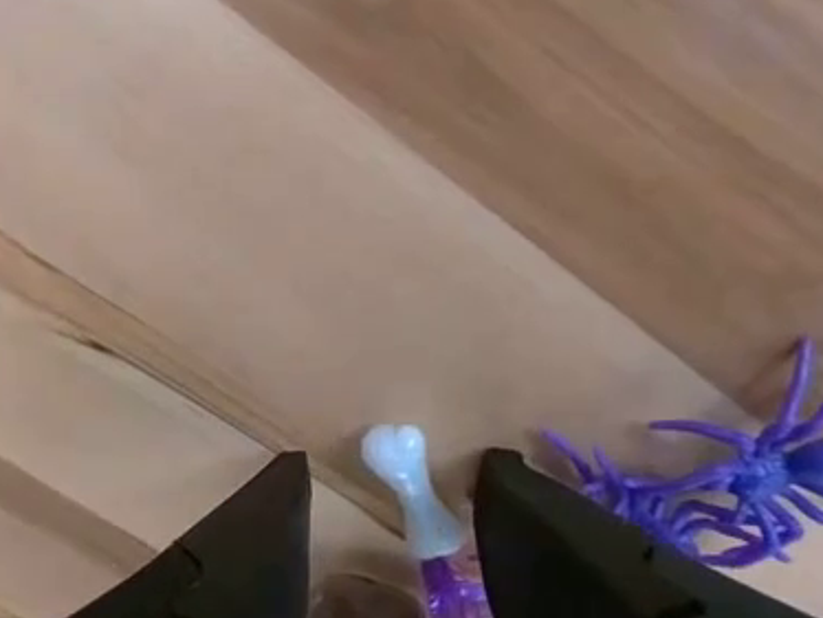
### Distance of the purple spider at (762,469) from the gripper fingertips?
4.8 cm.

